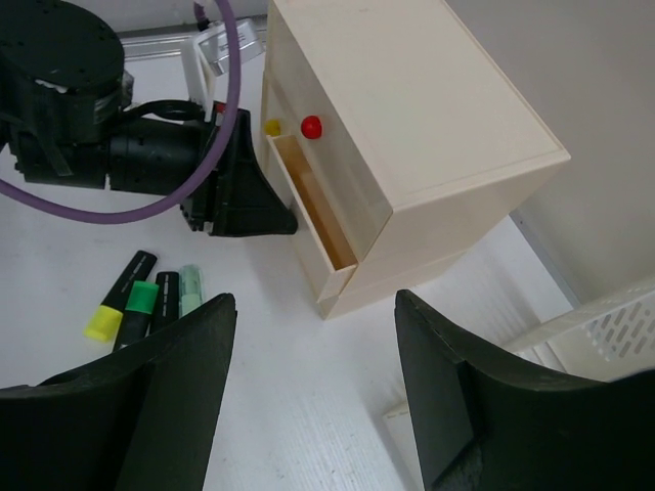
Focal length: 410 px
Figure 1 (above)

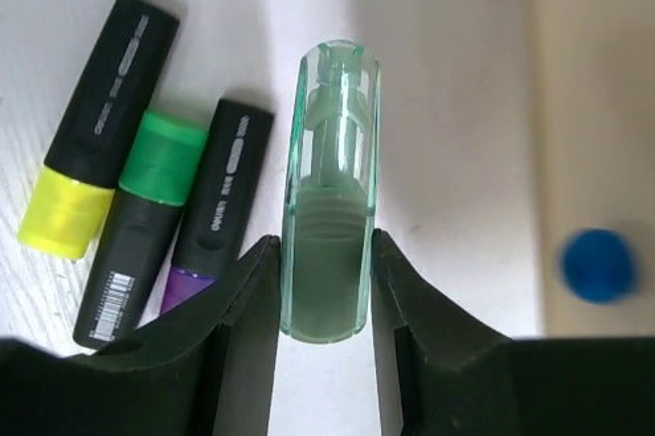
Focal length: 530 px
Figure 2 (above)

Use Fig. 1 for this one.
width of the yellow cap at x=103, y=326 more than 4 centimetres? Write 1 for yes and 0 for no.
0
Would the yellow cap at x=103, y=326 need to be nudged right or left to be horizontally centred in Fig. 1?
Right.
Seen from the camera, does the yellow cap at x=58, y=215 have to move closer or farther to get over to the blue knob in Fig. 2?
Closer.
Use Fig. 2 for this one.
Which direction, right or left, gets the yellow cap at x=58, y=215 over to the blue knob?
Right.
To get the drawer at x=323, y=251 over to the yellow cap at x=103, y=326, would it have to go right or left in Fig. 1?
Left.
